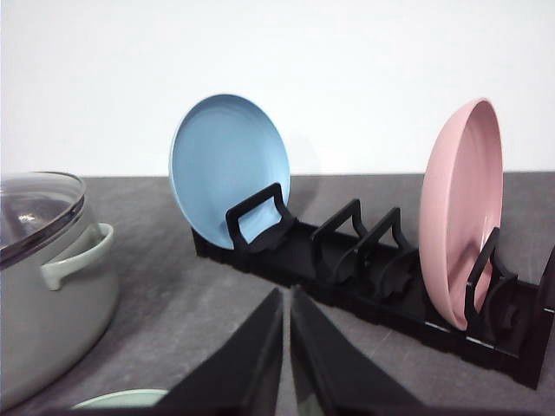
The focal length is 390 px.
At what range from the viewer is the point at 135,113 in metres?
0.799

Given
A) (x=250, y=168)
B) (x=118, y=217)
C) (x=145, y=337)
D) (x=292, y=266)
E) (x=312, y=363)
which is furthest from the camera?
(x=118, y=217)

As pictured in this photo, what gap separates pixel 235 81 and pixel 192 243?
329mm

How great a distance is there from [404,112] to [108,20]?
0.566 meters

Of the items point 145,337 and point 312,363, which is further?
point 145,337

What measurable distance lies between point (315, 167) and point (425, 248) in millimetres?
488

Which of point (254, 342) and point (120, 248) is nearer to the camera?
point (254, 342)

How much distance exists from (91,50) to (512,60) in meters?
0.747

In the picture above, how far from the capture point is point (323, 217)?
1.987 ft

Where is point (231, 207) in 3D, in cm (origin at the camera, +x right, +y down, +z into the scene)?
(-7.2, 0.1, 53.0)

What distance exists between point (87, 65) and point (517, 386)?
0.851 m

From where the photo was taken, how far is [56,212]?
43.9 centimetres

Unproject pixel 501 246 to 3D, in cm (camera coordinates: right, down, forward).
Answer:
(27.2, 5.0, 49.6)

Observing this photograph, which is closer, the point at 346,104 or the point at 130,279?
the point at 130,279

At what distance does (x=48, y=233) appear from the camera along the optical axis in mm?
327

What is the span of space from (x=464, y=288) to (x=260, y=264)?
8.85 inches

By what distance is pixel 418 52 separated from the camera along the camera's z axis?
641 mm

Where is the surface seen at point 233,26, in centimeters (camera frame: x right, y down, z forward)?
(-9.0, -31.6, 68.8)

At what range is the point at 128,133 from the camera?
32.39 inches

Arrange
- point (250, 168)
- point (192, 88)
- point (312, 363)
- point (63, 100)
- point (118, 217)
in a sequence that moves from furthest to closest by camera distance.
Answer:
1. point (63, 100)
2. point (192, 88)
3. point (118, 217)
4. point (250, 168)
5. point (312, 363)

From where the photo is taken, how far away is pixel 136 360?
379mm

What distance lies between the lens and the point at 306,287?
0.436 m

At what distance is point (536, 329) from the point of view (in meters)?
0.301
